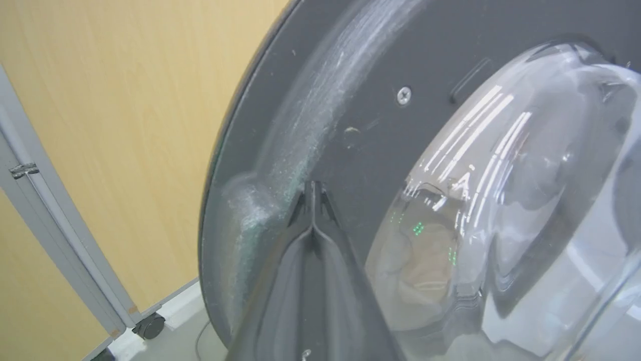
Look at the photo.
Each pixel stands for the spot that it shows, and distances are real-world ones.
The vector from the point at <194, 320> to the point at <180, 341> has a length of 5.9 centimetres.
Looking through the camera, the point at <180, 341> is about 62.5 centimetres away.
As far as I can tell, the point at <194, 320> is 67.4 centimetres from the camera.
